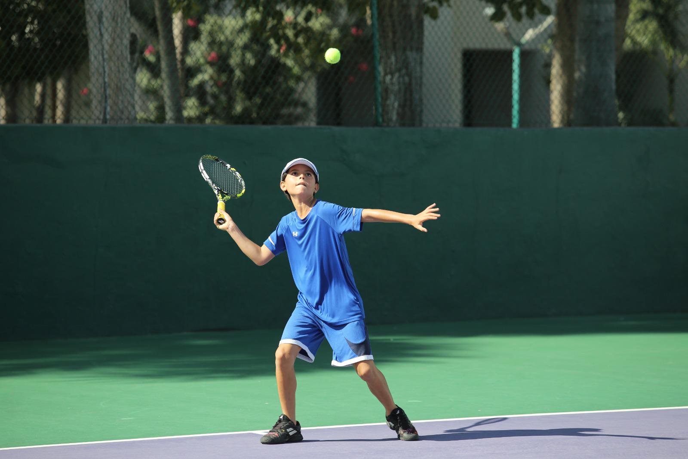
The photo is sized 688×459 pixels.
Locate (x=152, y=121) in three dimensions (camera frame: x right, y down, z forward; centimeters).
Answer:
(-198, -112, 2183)

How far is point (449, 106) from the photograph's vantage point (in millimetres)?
26266

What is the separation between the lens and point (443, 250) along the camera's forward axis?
2103cm

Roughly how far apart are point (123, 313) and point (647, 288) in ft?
21.3

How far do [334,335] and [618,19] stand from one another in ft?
52.1

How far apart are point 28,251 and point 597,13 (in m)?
7.72

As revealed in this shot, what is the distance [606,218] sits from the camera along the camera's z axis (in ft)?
72.9

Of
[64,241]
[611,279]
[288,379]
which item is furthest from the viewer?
[611,279]

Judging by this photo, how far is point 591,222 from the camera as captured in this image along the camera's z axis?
2211 cm

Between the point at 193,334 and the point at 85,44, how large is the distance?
111 inches

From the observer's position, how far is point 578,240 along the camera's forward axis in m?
22.0

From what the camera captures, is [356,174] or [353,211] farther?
[356,174]

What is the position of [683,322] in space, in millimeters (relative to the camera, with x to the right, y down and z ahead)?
(3437, 939, 21406)

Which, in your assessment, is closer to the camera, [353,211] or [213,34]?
[353,211]

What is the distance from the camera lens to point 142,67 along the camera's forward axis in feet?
88.3

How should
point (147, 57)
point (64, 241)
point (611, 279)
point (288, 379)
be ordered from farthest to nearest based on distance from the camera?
point (147, 57)
point (611, 279)
point (64, 241)
point (288, 379)

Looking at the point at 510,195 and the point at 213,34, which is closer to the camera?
the point at 510,195

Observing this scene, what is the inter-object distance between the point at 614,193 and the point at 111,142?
242 inches

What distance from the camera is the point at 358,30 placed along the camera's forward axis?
2644 centimetres

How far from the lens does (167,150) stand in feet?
62.1

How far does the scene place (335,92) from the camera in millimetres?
23141

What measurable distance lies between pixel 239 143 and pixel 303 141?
77cm

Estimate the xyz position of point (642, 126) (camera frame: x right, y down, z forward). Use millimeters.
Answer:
(3296, -1138, 23344)
